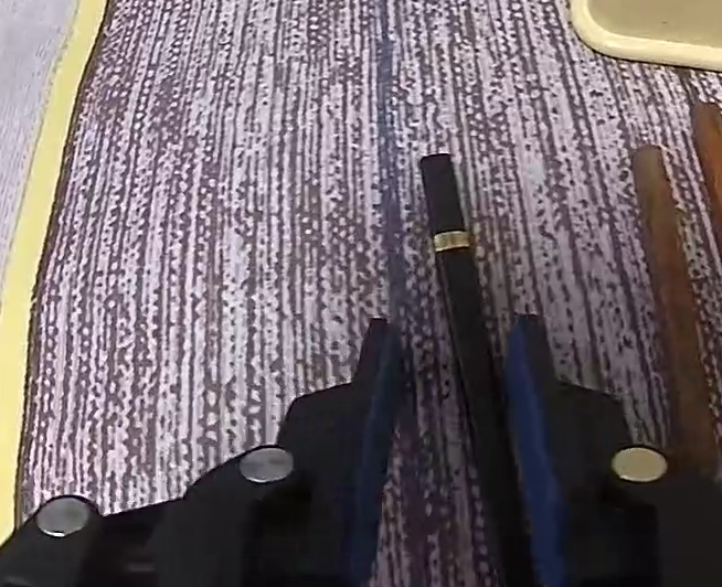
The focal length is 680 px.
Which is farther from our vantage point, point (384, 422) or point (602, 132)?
point (602, 132)

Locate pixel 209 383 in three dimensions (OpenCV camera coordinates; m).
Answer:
(-0.031, 0.019, 0.135)

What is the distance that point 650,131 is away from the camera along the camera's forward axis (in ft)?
0.47

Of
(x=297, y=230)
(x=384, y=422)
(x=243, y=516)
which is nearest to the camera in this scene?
(x=243, y=516)

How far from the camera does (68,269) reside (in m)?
0.15

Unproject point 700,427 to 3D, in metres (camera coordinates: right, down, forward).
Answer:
(0.062, 0.028, 0.115)

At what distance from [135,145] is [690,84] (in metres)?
0.14

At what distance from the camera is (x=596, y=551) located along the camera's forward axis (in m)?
0.07

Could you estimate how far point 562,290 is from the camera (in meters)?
0.13

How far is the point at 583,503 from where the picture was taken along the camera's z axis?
0.07 m

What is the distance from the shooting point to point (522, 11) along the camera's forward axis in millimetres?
162

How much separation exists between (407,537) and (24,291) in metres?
0.10

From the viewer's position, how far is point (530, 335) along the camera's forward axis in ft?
0.35

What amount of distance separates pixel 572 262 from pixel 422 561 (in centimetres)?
6.6

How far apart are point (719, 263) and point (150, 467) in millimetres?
124

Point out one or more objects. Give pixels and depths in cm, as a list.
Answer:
- black gold-ringed chopstick [449, 222]: 13.9 cm

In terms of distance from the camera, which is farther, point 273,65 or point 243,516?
point 273,65

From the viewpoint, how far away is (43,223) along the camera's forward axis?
0.513ft
